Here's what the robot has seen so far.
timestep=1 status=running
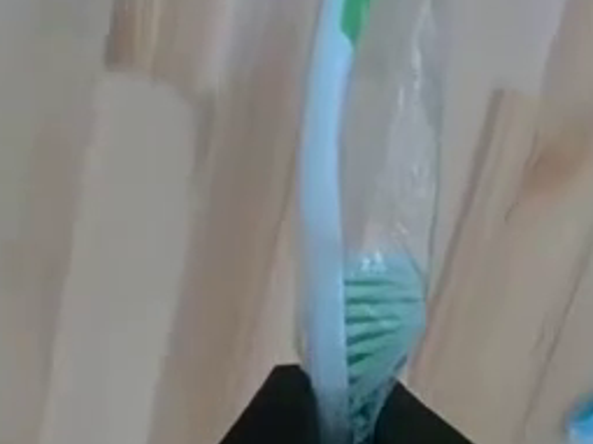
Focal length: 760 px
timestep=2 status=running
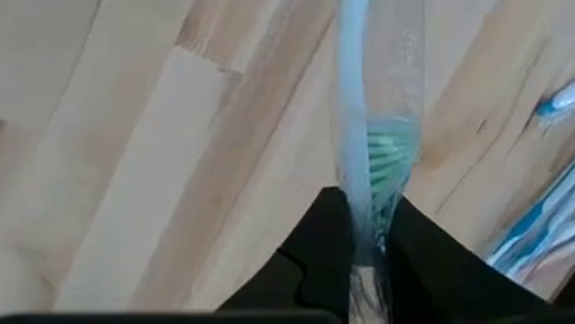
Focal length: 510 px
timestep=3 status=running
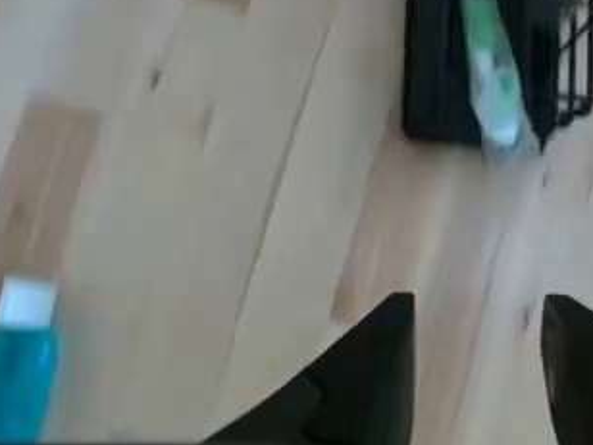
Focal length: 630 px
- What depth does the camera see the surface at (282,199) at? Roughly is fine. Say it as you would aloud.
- Three hundred thirty-six millimetres
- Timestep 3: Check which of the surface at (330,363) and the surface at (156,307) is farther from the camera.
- The surface at (156,307)
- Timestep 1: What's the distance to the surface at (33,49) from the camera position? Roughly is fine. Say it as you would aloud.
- Two hundred sixty-two millimetres
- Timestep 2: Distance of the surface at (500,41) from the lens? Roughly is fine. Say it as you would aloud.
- Three hundred thirty-five millimetres
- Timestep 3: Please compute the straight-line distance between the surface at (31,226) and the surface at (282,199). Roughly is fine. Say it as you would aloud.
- One hundred twenty-three millimetres
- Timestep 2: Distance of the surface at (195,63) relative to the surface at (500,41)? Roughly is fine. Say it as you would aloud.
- Two hundred five millimetres
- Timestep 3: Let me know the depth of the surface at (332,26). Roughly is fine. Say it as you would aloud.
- Three hundred forty-two millimetres
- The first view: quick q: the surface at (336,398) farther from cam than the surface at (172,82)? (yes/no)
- No
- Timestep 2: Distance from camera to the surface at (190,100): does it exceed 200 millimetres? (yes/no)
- Yes
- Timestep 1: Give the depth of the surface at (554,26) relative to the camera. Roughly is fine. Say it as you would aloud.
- Three hundred eighteen millimetres
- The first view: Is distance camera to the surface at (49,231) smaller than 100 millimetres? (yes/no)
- No
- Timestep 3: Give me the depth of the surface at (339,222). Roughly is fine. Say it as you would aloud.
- Three hundred thirty-four millimetres
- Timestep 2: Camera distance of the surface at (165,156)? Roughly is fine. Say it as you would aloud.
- Three hundred eighteen millimetres
